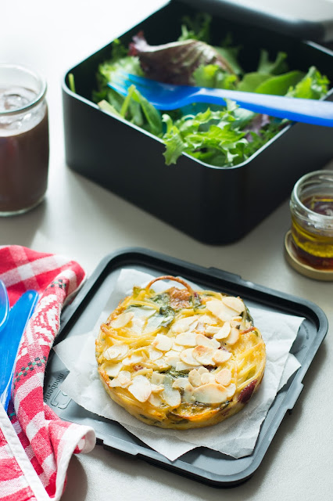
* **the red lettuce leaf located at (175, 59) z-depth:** 81.2 cm.
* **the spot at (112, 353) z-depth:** 65.2 cm.
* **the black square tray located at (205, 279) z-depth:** 72.5 cm.
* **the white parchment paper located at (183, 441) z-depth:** 62.4 cm.
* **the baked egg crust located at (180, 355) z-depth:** 64.9 cm.
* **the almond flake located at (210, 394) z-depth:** 62.9 cm.
